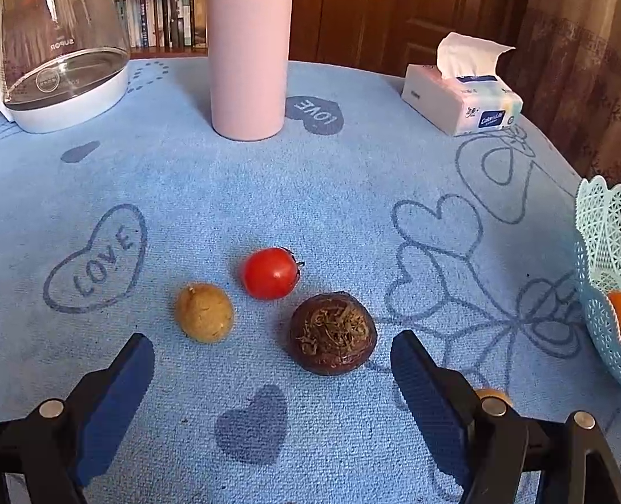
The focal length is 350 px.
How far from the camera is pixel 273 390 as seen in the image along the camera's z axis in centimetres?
14.7

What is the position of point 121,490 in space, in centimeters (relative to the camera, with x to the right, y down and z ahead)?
(-7.3, 9.9, 10.2)

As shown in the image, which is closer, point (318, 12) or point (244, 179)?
point (244, 179)

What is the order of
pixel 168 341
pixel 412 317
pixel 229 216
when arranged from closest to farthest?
1. pixel 168 341
2. pixel 412 317
3. pixel 229 216

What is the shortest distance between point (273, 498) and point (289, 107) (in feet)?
1.039

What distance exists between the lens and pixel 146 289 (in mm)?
169

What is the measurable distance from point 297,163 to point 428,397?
205mm

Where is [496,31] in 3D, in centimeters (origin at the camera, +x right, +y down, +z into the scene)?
(66.7, -74.1, 90.4)

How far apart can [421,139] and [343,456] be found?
27.8 centimetres

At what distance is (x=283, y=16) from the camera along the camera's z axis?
212mm

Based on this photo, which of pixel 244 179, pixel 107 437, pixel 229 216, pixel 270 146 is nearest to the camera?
pixel 107 437

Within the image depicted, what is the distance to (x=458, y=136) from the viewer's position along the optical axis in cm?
32.7

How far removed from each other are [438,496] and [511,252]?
17.3cm

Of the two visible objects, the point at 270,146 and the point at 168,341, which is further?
the point at 270,146

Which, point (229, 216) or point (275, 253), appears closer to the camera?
point (275, 253)

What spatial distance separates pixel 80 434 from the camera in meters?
0.058

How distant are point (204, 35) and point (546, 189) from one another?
1.094m

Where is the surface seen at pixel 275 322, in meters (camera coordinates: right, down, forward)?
(-0.017, 0.035, 0.170)

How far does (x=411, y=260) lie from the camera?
20.7 cm

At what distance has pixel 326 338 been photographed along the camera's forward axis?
0.147 meters

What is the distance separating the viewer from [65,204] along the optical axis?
19.4cm

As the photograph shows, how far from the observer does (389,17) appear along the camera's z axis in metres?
0.967

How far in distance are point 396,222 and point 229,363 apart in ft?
0.454
